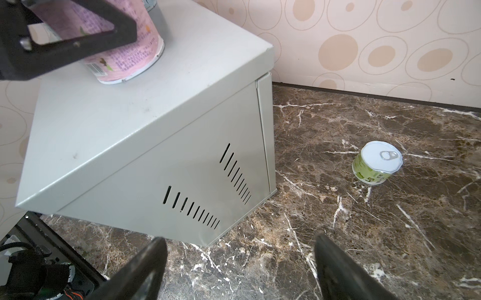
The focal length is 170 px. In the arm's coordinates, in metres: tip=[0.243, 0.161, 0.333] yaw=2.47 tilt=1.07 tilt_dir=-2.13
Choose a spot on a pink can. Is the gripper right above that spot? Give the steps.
Pink can: pixel (119, 64)
Spot straight below the gripper: (269, 262)
Offset right in the picture ≈ -0.094 m
Offset up in the picture ≈ 0.127 m
Picture right, in the arm's axes = (cos(yaw), sin(yaw)) = (cos(2.47), sin(2.47)) = (-0.783, 0.622)
Picture up, in the arm's axes = (-sin(yaw), cos(yaw)) = (-0.622, -0.783)
Move = offset right * picture right + offset up * picture up = -0.094 * (-0.783, 0.622) + 0.127 * (-0.622, -0.783) = (-0.005, -0.158) m
Goal = tip + move = (0.243, 0.161) + (-0.005, -0.158) = (0.238, 0.003) m
Distance to move = sqrt((-0.005)^2 + (-0.158)^2) = 0.158 m
Lined up (within 0.02 m)? 0.158 >= 0.02, so no
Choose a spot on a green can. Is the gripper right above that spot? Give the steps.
Green can: pixel (378, 161)
Spot straight below the gripper: (269, 262)
Offset right in the picture ≈ 0.251 m
Offset up in the picture ≈ 0.166 m
Picture right, in the arm's axes = (cos(yaw), sin(yaw)) = (cos(2.47), sin(2.47)) = (-0.783, 0.622)
Picture up, in the arm's axes = (-sin(yaw), cos(yaw)) = (-0.622, -0.783)
Move = offset right * picture right + offset up * picture up = 0.251 * (-0.783, 0.622) + 0.166 * (-0.622, -0.783) = (-0.300, 0.026) m
Goal = tip + move = (0.243, 0.161) + (-0.300, 0.026) = (-0.057, 0.187) m
Distance to move = sqrt((-0.300)^2 + 0.026^2) = 0.301 m
Lined up (within 0.02 m)? 0.301 >= 0.02, so no
